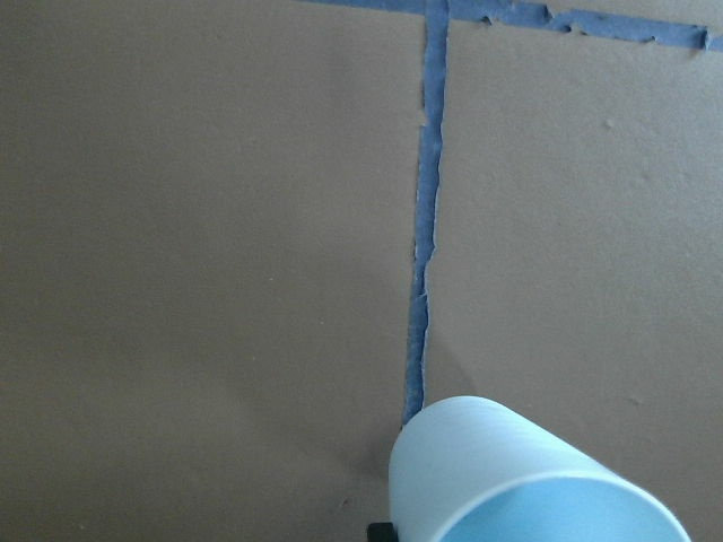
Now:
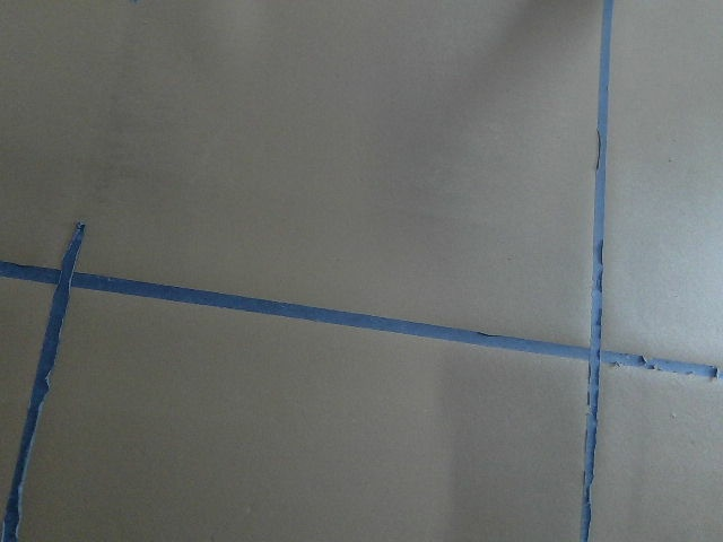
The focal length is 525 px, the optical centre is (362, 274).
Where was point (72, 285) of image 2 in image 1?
out of view
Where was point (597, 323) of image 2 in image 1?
out of view
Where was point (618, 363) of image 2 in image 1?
[491, 19]
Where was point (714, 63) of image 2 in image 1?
out of view
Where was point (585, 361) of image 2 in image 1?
[413, 16]
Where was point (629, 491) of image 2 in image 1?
[510, 271]
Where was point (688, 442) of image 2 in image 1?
[636, 174]
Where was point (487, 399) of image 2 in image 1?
[184, 101]
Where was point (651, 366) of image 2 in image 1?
[563, 24]
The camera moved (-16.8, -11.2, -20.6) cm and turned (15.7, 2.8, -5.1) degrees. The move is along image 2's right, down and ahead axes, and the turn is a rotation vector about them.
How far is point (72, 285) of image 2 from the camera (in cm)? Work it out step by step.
Match in image 1: out of view, so can't triangulate
Depth by eye ≈ 34.4 cm
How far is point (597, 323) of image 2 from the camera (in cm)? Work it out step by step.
Match in image 1: out of view, so can't triangulate
Depth by eye ≈ 44.0 cm
